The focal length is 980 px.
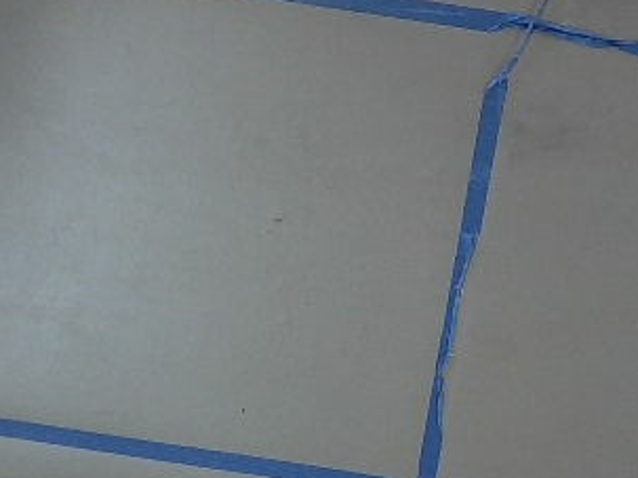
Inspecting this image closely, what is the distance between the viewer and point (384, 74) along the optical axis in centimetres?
46.0

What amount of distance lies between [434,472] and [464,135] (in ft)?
0.568

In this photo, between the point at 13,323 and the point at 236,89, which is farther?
the point at 13,323

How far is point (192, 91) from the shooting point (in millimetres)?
472

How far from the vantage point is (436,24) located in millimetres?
452

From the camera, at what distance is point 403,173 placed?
1.537ft

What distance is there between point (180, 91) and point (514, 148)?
0.531ft

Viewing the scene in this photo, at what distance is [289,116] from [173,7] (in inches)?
2.90

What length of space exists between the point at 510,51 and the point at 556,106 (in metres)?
0.034

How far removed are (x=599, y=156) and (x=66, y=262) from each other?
0.265m

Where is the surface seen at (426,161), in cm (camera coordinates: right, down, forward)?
(5.1, -3.7, 46.6)

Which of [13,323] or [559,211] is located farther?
[13,323]

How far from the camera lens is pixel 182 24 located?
1.527 feet

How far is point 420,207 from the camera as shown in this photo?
1.546 ft

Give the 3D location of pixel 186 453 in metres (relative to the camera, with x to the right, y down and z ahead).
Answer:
(-0.068, 0.110, 0.511)

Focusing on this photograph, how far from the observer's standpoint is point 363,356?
490 mm

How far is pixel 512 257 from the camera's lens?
471 mm

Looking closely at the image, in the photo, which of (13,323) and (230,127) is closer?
(230,127)

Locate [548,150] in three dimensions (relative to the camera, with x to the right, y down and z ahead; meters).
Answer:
(0.109, -0.042, 0.458)

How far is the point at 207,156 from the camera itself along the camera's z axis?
477mm

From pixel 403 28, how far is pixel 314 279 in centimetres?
12.9
